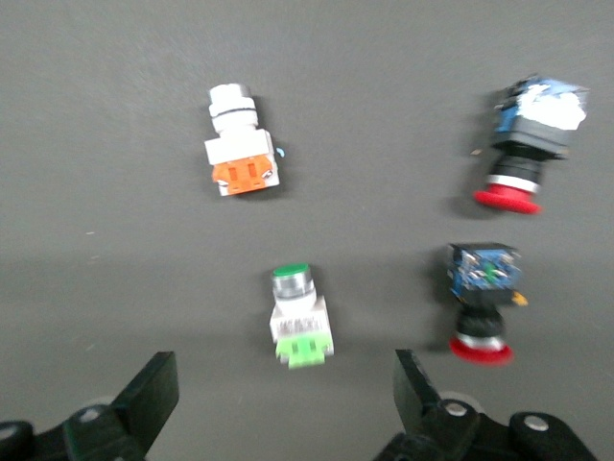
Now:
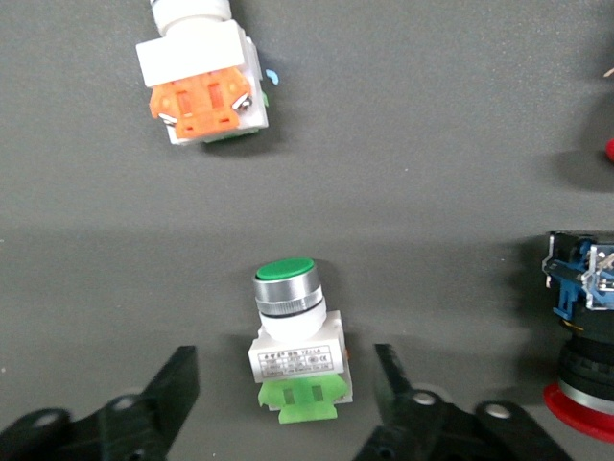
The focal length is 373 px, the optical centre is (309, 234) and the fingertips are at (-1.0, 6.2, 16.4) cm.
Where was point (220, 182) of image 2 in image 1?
[247, 217]
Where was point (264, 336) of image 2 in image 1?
[278, 311]
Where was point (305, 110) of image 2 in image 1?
[301, 172]
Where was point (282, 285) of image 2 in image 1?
[290, 279]
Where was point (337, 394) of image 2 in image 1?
[324, 345]
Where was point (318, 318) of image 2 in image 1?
[311, 299]
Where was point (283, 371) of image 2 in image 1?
[291, 332]
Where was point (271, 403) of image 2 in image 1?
[283, 353]
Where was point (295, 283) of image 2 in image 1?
[298, 278]
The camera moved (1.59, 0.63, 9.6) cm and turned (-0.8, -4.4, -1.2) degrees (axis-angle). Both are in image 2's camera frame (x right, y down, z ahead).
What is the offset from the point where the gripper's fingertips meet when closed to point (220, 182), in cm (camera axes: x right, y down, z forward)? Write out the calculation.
In image 1: (247, 217)
Lens distortion: small
With the camera's turn undone = (247, 217) rotated by (0.8, 4.4, 1.2) degrees = (277, 211)
Disparity in x = 277 − 220 = 57 px
Pixels from centre = 277 − 309 = -32 px
Depth = (focal length × move right − pixels from centre × move ahead) ÷ disparity = (373 × 1.59 − (-32) × 9.6) ÷ 57 = (593.07 − (-307.2)) ÷ 57 = 900.27 ÷ 57 = 15.8 cm
Right of the camera = (x − centre x) × depth ÷ focal length = (220 − 309) × 15.8 ÷ 373 = -3.8 cm
Down from the camera = (y − centre y) × depth ÷ focal length = (182 − 234) × 15.8 ÷ 373 = -2.2 cm
From the fingertips = (right, down, depth) − fingertips = (-3.8, -2.2, 15.8) − (-1.0, 6.2, 16.4) = (-2.8, -8.4, -0.6) cm
Between the fingers? no
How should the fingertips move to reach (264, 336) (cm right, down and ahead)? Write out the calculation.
In image 1: (278, 311)
Lens distortion: small
With the camera's turn undone = (278, 311) rotated by (0.8, 4.4, 1.2) degrees = (305, 305)
Disparity in x = 305 − 264 = 41 px
Pixels from centre = 305 − 309 = -4 px
Depth = (focal length × move right − pixels from centre × move ahead) ÷ disparity = (373 × 1.59 − (-4) × 9.6) ÷ 41 = (593.07 − (-38.4)) ÷ 41 = 631.47 ÷ 41 = 15.4 cm
Right of the camera = (x − centre x) × depth ÷ focal length = (264 − 309) × 15.4 ÷ 373 = -1.9 cm
Down from the camera = (y − centre y) × depth ÷ focal length = (336 − 234) × 15.4 ÷ 373 = 4.2 cm
From the fingertips = (right, down, depth) − fingertips = (-1.9, 4.2, 15.4) − (-1.0, 6.2, 16.4) = (-0.9, -2.0, -1.0) cm
Between the fingers? no
